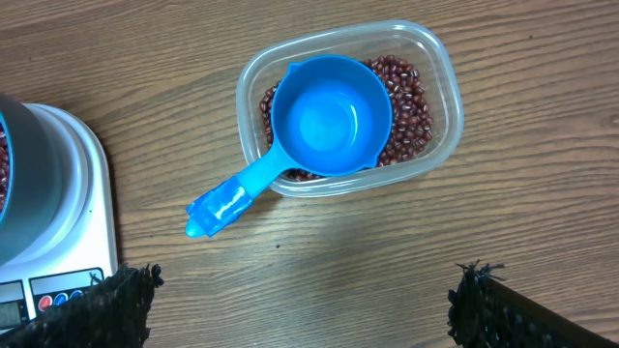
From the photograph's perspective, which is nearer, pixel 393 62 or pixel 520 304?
pixel 520 304

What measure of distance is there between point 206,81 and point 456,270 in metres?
0.294

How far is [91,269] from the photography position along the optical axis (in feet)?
0.902

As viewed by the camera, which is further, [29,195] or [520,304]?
[29,195]

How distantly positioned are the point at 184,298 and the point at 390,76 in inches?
10.61

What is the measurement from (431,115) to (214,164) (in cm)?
19.8

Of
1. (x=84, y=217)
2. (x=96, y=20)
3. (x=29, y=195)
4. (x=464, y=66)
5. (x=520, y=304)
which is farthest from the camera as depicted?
(x=96, y=20)

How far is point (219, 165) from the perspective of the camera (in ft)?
0.984

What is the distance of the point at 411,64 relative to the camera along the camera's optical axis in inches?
10.06

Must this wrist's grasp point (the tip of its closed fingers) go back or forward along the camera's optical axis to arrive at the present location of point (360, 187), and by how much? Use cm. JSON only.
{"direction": "forward", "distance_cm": 13.1}

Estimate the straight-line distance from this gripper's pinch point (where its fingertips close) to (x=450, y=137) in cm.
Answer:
17.2

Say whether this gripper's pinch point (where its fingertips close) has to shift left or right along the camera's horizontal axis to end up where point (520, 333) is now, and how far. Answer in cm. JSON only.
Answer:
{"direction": "right", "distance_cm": 4.8}

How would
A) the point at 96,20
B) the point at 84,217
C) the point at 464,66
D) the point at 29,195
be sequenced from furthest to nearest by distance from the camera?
the point at 96,20, the point at 464,66, the point at 84,217, the point at 29,195

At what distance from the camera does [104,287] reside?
7.7cm

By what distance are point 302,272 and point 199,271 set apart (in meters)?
0.096

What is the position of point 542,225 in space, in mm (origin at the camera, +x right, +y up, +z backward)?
(211, -48, -279)

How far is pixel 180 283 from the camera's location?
0.291 metres

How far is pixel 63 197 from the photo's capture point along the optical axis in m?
0.258

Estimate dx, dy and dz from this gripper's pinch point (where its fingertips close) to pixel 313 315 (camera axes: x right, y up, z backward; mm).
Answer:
(7, -94, -187)

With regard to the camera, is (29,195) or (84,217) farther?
(84,217)

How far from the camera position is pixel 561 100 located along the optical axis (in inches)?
11.38

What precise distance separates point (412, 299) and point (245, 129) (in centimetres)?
20.7

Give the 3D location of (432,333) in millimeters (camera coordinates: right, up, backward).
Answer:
(111, -142, -275)

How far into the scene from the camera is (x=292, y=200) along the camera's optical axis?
11.53 inches

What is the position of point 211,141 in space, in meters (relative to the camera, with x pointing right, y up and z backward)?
(-0.092, 0.030, -0.303)

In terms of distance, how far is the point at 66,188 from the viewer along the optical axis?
0.260 m

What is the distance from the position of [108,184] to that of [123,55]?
0.437 ft
